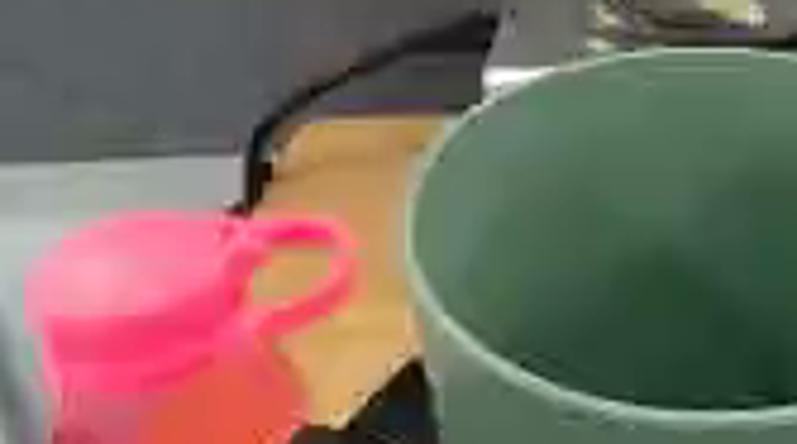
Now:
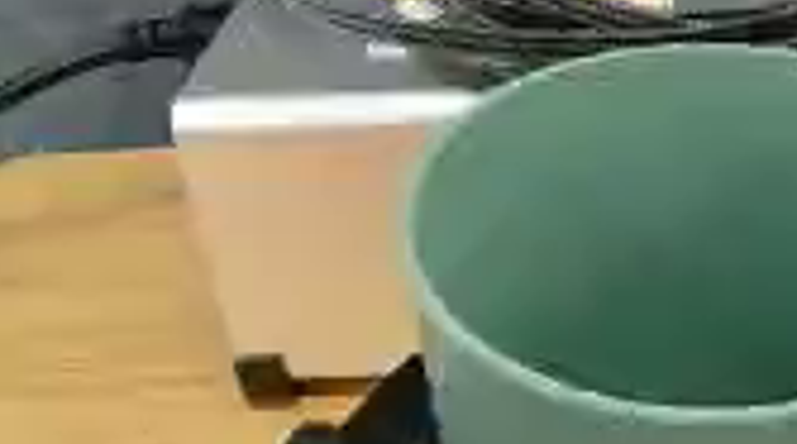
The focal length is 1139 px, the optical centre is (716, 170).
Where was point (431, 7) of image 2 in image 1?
[619, 19]
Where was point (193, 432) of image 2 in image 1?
hidden
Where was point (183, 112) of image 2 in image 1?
[490, 76]
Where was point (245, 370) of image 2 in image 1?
hidden
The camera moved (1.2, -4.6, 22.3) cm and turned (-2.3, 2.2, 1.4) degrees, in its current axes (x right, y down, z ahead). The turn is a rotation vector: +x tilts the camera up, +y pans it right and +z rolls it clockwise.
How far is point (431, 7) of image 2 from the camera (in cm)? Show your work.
Same point in image 1: (619, 19)
Lens distortion: small
Corrected for the turn = (619, 19) rotated by (2.3, -2.2, -1.4) degrees = (570, -26)
Parallax in x = 570 − 431 = 139 px
Pixels from centre = 570 − 716 = -146 px
Depth = (focal length × move right − pixels from centre × move ahead) ÷ parallax = (1139 × 1.2 − (-146) × 22.3) ÷ 139 = (1366.8 − (-3255.8)) ÷ 139 = 4622.6 ÷ 139 = 33.3 cm
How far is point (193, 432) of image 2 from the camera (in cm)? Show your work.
Same point in image 1: hidden, so can't triangulate
Depth ≈ 33.3 cm
